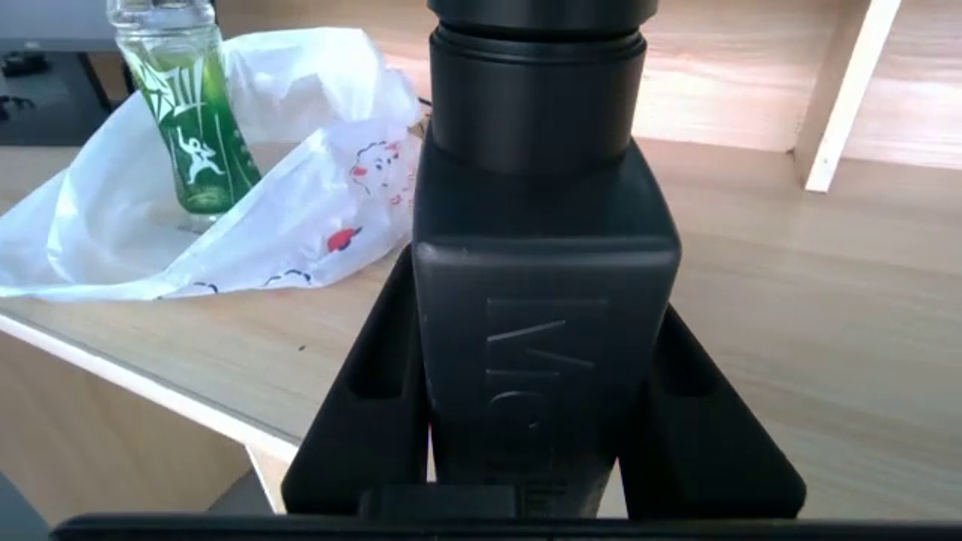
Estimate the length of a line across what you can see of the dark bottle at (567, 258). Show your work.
Actual size ≈ 3.5 cm
Opposite edges: (414, 258), (678, 258)
Apparent size = 678 - 414 = 264 px
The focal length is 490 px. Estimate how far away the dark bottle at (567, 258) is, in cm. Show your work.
Distance from the camera = focal length * actual size / apparent size = 490 * 3.5 / 264 = 6.5 cm
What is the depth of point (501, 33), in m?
0.062
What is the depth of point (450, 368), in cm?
7.6
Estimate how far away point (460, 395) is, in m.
0.080
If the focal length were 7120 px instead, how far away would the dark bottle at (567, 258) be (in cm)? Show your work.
Distance from the camera = focal length * actual size / apparent size = 7120 * 3.5 / 264 = 94.4 cm
